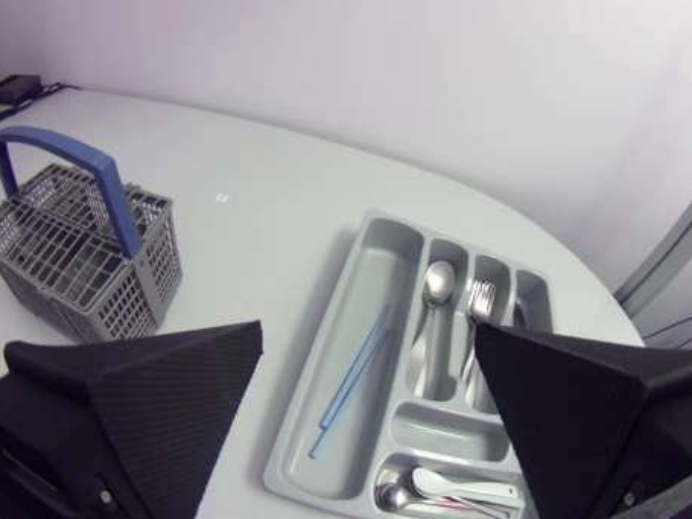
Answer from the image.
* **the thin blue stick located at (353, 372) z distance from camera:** 0.353 metres
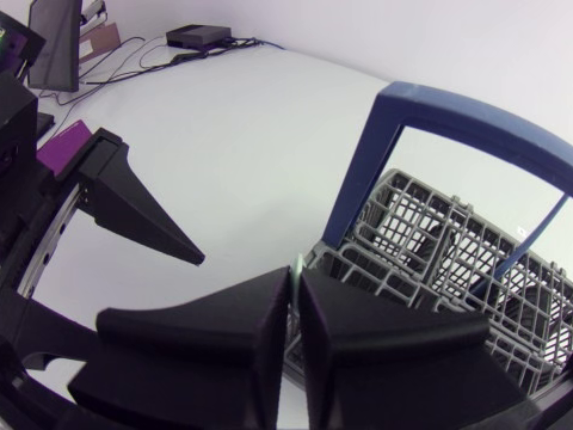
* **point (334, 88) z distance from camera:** 0.508 metres
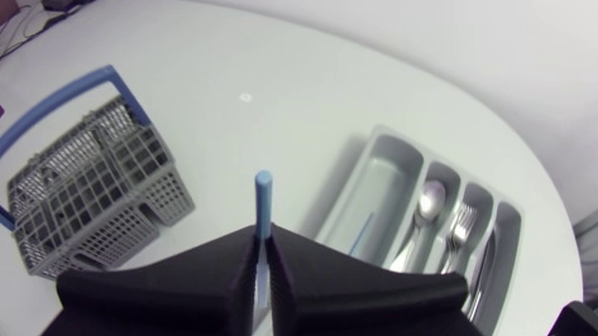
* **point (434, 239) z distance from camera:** 0.351 metres
